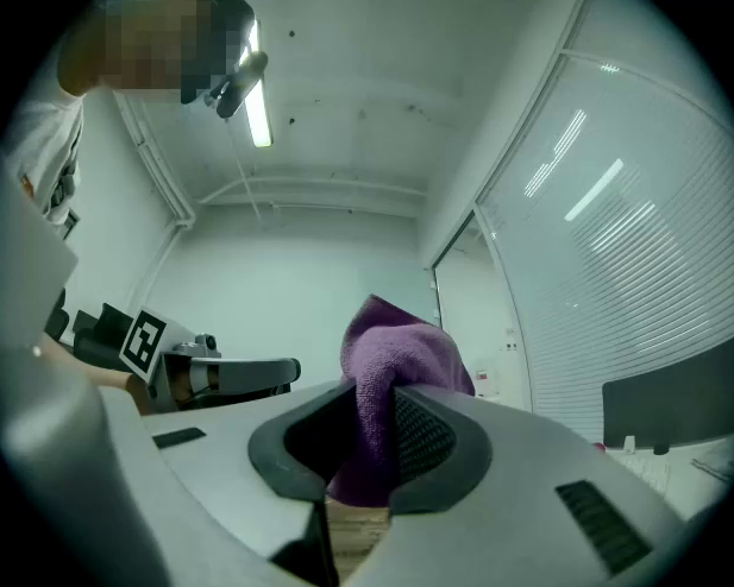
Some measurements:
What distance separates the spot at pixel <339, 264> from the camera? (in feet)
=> 7.6
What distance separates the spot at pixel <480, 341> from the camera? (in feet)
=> 6.6
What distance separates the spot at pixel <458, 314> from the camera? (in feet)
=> 7.1
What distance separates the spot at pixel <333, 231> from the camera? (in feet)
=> 8.3
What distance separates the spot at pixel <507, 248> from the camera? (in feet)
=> 3.0
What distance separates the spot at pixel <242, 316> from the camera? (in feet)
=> 6.4
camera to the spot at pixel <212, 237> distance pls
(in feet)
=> 7.6
